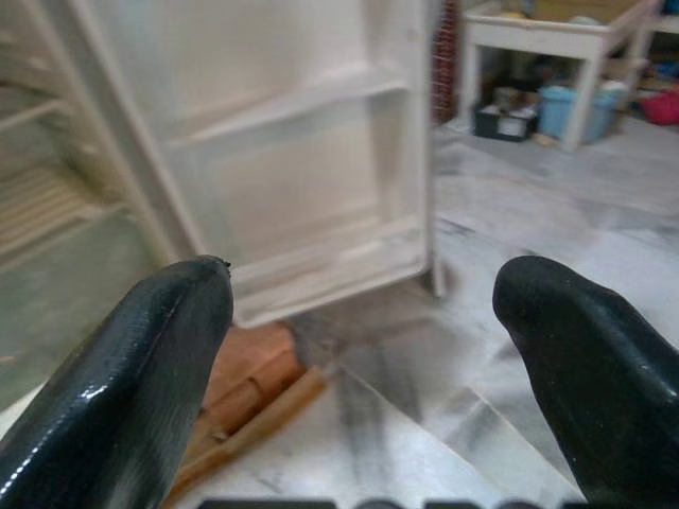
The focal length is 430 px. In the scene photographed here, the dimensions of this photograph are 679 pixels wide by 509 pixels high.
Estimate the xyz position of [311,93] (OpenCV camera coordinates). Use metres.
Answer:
(-0.041, -0.214, 0.573)

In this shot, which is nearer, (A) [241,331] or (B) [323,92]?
(B) [323,92]

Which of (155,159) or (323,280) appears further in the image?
(323,280)

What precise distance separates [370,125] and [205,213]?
279 millimetres

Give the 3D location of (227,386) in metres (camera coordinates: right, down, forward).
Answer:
(-0.211, 0.241, 0.790)

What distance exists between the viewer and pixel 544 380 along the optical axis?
0.08 metres

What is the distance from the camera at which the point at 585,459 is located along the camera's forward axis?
71mm

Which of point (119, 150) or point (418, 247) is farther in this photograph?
point (418, 247)

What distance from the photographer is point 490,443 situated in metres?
0.81

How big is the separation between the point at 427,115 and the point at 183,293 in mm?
586

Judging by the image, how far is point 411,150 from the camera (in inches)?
26.05

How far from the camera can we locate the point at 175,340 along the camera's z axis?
0.07 meters

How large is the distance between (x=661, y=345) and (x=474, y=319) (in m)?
0.98

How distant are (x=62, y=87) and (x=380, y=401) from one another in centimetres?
75.2

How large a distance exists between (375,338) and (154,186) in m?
0.60

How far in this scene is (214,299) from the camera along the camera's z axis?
89 millimetres

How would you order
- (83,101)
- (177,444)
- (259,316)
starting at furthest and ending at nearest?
(259,316) > (83,101) > (177,444)

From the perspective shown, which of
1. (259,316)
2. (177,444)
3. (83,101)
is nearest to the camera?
(177,444)

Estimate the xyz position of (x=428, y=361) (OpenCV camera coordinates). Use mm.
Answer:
(186, 232, 942)

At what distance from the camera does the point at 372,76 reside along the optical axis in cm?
59.1

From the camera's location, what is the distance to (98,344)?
0.06 m

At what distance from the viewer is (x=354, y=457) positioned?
82.0cm

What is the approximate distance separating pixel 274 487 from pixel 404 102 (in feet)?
2.33
